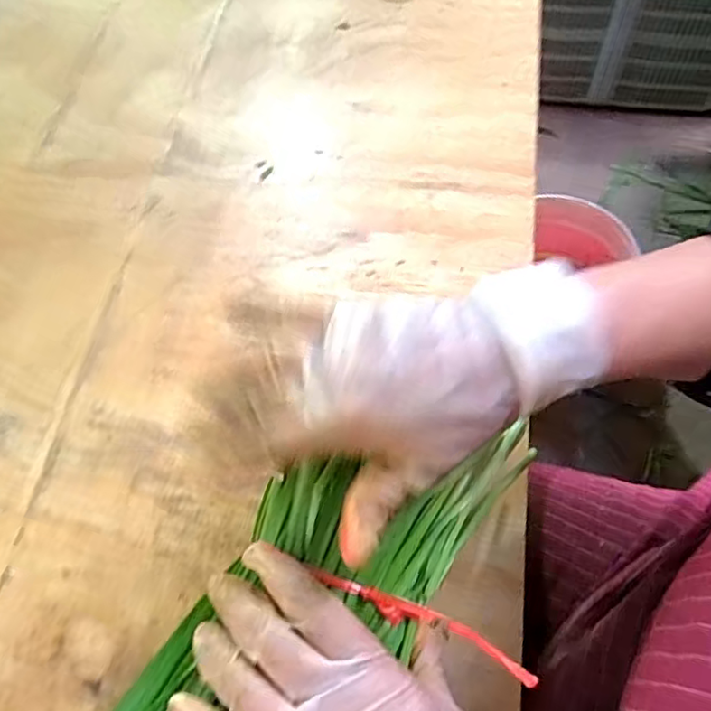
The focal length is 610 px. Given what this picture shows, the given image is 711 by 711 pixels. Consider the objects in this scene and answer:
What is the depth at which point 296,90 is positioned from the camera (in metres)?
0.562

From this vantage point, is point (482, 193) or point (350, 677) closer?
point (350, 677)

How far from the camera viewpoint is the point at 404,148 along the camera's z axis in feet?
1.718

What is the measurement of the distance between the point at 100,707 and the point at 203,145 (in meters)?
0.425

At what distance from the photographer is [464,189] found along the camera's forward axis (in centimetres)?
50.0

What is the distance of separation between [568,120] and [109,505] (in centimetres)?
125.6

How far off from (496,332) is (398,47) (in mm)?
442

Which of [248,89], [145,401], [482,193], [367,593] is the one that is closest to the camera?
[367,593]

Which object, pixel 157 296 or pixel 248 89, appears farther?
pixel 248 89

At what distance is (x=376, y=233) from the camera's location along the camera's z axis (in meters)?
0.480

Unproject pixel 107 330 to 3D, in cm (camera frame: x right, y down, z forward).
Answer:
(-17.7, -1.7, 45.4)

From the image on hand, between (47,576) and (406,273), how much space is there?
0.307 metres

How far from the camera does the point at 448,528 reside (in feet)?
0.963

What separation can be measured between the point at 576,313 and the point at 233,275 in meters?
0.287

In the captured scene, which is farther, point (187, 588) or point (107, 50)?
point (107, 50)

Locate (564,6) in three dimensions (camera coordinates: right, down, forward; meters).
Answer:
(0.386, -0.638, 1.133)

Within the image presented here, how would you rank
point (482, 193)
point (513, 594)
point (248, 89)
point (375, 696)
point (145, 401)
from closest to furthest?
point (375, 696)
point (513, 594)
point (145, 401)
point (482, 193)
point (248, 89)

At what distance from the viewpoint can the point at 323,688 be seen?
0.238m

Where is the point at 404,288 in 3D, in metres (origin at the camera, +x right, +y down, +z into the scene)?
(0.037, -0.049, 0.455)

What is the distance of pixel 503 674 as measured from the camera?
1.054ft

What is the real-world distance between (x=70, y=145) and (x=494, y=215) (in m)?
0.366

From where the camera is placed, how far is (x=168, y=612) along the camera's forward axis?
0.354 meters

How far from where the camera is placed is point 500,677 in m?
0.321
